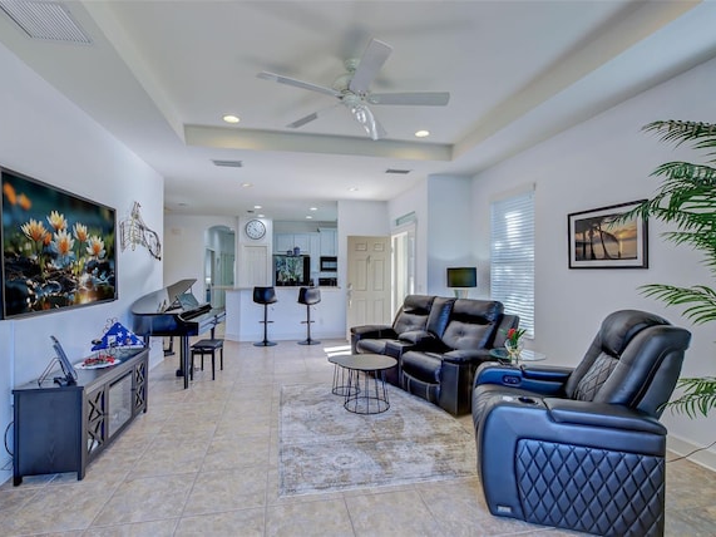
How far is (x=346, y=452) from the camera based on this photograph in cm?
287

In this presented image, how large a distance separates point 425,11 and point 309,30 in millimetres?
745

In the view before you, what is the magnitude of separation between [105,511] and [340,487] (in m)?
1.29

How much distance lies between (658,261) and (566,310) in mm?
1075

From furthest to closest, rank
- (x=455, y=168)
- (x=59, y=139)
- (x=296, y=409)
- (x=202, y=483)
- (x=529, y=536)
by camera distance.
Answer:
(x=455, y=168)
(x=296, y=409)
(x=59, y=139)
(x=202, y=483)
(x=529, y=536)

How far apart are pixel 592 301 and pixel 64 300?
4310 millimetres

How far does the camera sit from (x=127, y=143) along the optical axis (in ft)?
14.0

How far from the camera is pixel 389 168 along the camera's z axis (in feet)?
16.9

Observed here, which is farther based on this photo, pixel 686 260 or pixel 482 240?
pixel 482 240

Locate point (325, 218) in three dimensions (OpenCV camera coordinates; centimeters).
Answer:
(-83, -128, 1031)

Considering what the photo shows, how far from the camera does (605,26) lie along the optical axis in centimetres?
245

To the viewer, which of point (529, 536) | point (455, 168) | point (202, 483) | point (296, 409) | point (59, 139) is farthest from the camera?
point (455, 168)

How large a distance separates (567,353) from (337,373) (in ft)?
8.73

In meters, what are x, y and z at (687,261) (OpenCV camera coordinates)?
(2.26, -0.05, 2.62)

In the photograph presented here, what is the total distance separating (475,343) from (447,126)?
2.32 m

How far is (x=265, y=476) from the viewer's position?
2577mm

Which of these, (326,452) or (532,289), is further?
(532,289)

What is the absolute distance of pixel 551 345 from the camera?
157 inches

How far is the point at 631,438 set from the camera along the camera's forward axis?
1868 mm

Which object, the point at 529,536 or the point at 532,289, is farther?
the point at 532,289

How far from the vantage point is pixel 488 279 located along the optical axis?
5.24 metres

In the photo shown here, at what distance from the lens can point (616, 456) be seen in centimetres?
189

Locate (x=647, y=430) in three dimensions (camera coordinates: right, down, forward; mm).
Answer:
(1405, 787, 1859)
